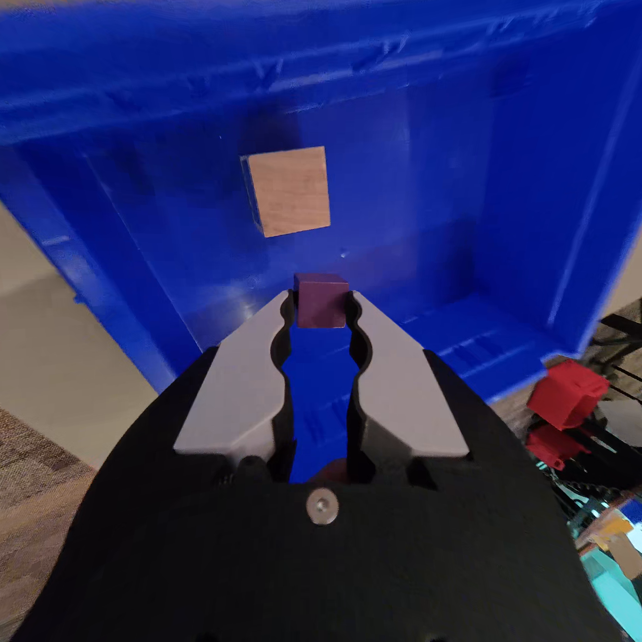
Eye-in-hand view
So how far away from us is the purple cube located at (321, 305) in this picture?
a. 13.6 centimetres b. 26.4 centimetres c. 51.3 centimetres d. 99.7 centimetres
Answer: a
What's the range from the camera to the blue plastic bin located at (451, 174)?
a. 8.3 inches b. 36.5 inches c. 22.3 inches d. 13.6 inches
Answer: a
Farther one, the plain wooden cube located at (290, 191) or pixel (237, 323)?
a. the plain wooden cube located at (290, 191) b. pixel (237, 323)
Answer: b
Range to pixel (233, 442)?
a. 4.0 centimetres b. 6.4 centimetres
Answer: b
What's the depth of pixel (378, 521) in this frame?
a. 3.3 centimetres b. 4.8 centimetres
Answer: b
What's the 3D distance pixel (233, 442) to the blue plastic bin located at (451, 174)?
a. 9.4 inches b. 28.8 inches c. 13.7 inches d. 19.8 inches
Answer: a
